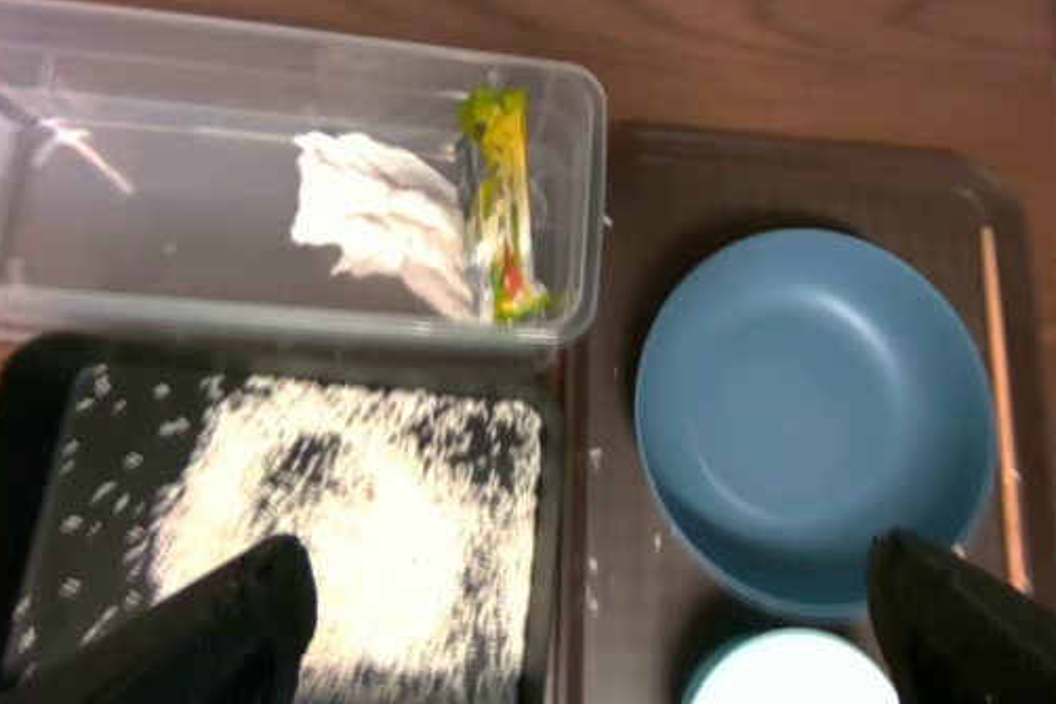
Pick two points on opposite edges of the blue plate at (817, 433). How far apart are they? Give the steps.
Physical span: about 19.6 cm
Edges: (669, 520), (954, 311)
Apparent span = sqrt((954 - 669)^2 + (520 - 311)^2) = 353 px
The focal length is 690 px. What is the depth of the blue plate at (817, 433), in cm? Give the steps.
Distance from the camera = focal length * physical span / apparent span = 690 * 19.6 / 353 = 38.3 cm
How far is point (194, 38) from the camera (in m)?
0.308
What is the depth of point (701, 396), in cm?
39.4
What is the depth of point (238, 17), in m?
0.406
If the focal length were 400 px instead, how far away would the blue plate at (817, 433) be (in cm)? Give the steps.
Distance from the camera = focal length * physical span / apparent span = 400 * 19.6 / 353 = 22.2 cm
